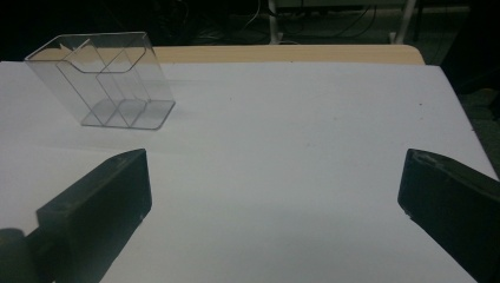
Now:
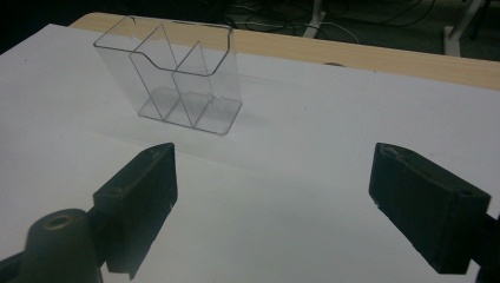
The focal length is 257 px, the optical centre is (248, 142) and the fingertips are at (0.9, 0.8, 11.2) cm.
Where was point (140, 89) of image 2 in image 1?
[80, 103]
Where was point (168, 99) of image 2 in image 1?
[107, 108]
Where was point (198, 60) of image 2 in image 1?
[122, 62]
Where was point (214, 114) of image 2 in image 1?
[148, 115]
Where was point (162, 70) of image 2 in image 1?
[86, 73]
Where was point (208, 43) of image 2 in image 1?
[131, 48]
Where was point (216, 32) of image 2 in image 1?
[138, 37]
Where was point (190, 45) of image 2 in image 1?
[117, 53]
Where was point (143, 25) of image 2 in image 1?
[72, 41]
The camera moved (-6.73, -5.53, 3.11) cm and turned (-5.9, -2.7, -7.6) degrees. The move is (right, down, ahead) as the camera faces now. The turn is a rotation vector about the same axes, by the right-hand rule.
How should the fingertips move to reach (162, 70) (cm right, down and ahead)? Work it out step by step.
Same point in image 1: (86, 73)
Lens distortion: small
Without the rotation = (86, 73) rotated by (5.9, 2.7, 7.6) degrees = (109, 26)
Disparity in x = 109 − 162 = -53 px
Pixels from centre = 109 − 248 = -139 px
Depth = (focal length × move right − pixels from centre × move ahead) ÷ disparity = (257 × (-6.73) − (-139) × 3.11) ÷ (-53) = (-1729.61 − (-432.29)) ÷ (-53) = -1297.32 ÷ (-53) = 24.5 cm
Right of the camera = (x − centre x) × depth ÷ focal length = (162 − 248) × 24.5 ÷ 257 = -8.2 cm
Down from the camera = (y − centre y) × depth ÷ focal length = (70 − 142) × 24.5 ÷ 257 = -6.9 cm
Offset = (right, down, depth) − fingertips = (-8.2, -6.9, 24.5) − (0.9, 0.8, 11.2) = (-9.1, -7.7, 13.3) cm
Between the fingers? no
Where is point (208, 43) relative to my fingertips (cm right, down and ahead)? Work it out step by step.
Same point in image 1: (131, 48)
Lens distortion: small
Without the rotation = (131, 48) rotated by (5.9, 2.7, 7.6) degrees = (156, 4)
Disparity in x = 156 − 208 = -52 px
Pixels from centre = 156 − 248 = -92 px
Depth = (focal length × move right − pixels from centre × move ahead) ÷ disparity = (257 × (-6.73) − (-92) × 3.11) ÷ (-52) = (-1729.61 − (-286.12)) ÷ (-52) = -1443.49 ÷ (-52) = 27.8 cm
Right of the camera = (x − centre x) × depth ÷ focal length = (208 − 248) × 27.8 ÷ 257 = -4.3 cm
Down from the camera = (y − centre y) × depth ÷ focal length = (43 − 142) × 27.8 ÷ 257 = -10.7 cm
Offset = (right, down, depth) − fingertips = (-4.3, -10.7, 27.8) − (0.9, 0.8, 11.2) = (-5.2, -11.5, 16.6) cm
Between the fingers? no
